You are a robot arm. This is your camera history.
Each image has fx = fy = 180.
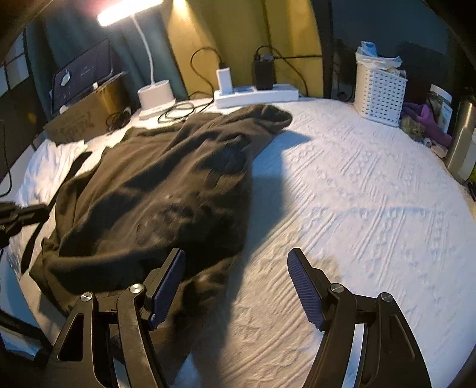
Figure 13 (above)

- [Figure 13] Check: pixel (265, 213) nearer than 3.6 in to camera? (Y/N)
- N
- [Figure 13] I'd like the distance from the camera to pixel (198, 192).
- 5.6 in
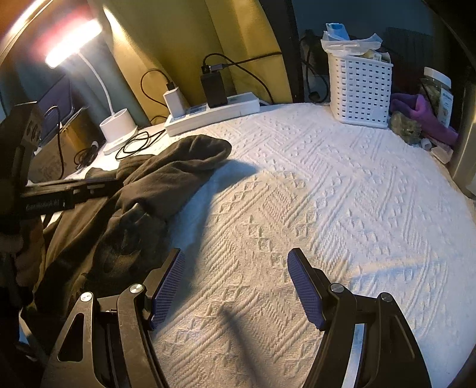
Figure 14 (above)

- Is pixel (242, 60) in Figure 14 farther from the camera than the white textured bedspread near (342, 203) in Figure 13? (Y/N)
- Y
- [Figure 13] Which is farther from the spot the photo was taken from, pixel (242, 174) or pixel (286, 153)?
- pixel (286, 153)
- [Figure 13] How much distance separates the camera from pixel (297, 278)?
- 3.7 in
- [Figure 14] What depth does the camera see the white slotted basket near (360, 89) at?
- 7.4 in
